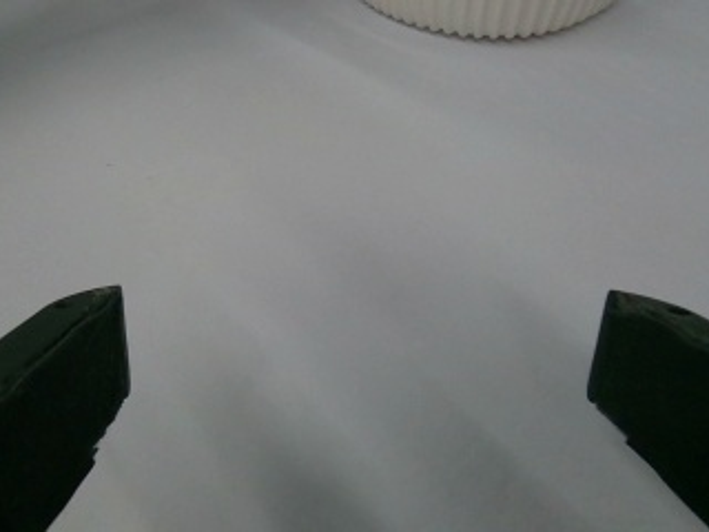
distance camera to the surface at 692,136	18.8 cm
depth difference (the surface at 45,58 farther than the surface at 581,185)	8.1 cm
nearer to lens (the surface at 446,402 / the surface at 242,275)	the surface at 446,402
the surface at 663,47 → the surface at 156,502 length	26.4 cm
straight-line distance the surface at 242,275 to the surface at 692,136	17.2 cm
